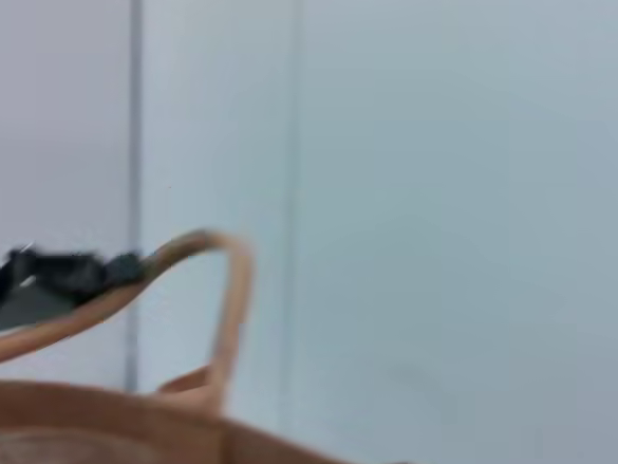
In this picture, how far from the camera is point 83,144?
approximately 77.2 cm
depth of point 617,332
approximately 34.5 cm
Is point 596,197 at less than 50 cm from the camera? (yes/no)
yes
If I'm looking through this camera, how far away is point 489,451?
approximately 41.1 cm
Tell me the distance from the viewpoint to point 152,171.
approximately 77.6 cm
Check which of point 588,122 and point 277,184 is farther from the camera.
point 277,184
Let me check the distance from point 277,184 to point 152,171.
approximately 25.6 cm
